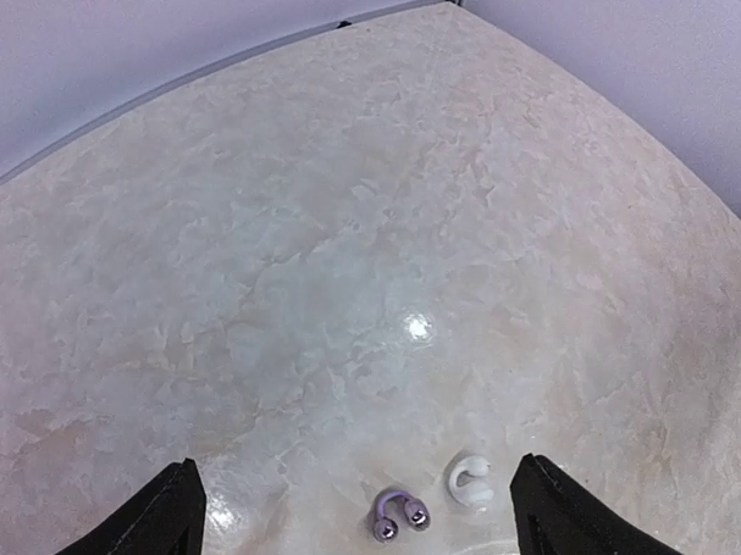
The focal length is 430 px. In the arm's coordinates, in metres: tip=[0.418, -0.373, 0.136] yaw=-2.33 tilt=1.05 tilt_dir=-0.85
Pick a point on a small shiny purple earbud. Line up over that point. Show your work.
Small shiny purple earbud: pixel (414, 509)
Spot straight below the gripper: (323, 508)
Error right in the image ≈ 0.047 m
Error up in the image ≈ -0.001 m
Image right, in the arm's axes = (cos(yaw), sin(yaw)) = (cos(-2.33), sin(-2.33)) = (-0.688, -0.725)
Image up, in the arm's axes = (-sin(yaw), cos(yaw)) = (0.725, -0.688)
Move = error right * image right + error up * image up = 0.047 * (-0.688, -0.725) + (-0.001) * (0.725, -0.688) = (-0.033, -0.033) m
Target = tip + move = (0.418, -0.373) + (-0.033, -0.033) = (0.385, -0.406) m
Distance to move = sqrt((-0.033)^2 + (-0.033)^2) = 0.047 m
Lined up before the move (within 0.02 m)? 0.047 >= 0.02, so no
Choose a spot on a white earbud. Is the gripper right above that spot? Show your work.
White earbud: pixel (468, 488)
Spot straight below the gripper: (323, 508)
Error right in the image ≈ 0.075 m
Error up in the image ≈ 0.008 m
Image right, in the arm's axes = (cos(yaw), sin(yaw)) = (cos(-2.33), sin(-2.33)) = (-0.688, -0.725)
Image up, in the arm's axes = (-sin(yaw), cos(yaw)) = (0.725, -0.688)
Move = error right * image right + error up * image up = 0.075 * (-0.688, -0.725) + 0.008 * (0.725, -0.688) = (-0.046, -0.060) m
Target = tip + move = (0.418, -0.373) + (-0.046, -0.060) = (0.372, -0.433) m
Distance to move = sqrt((-0.046)^2 + (-0.060)^2) = 0.076 m
Lined up (within 0.02 m)? 0.076 >= 0.02, so no
